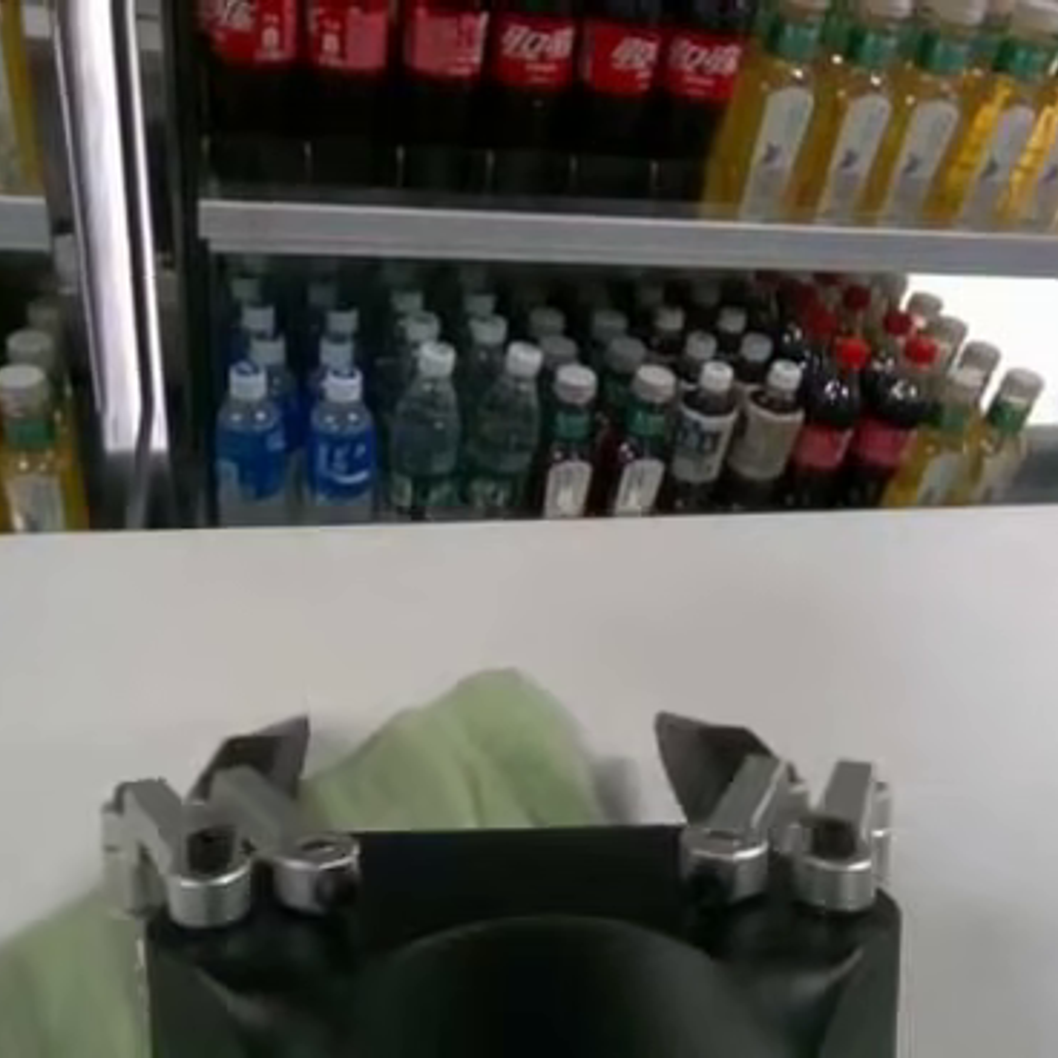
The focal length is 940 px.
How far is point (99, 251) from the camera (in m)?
0.625
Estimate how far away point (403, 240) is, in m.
0.767
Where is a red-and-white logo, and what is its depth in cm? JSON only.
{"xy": [702, 56], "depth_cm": 74.9}
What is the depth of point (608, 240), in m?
0.801
